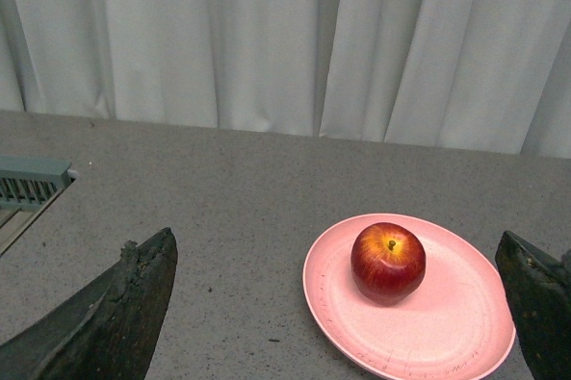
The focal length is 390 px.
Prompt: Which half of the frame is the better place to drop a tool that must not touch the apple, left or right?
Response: left

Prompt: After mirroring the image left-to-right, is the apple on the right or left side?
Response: left

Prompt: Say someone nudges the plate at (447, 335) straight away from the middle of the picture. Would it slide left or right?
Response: right

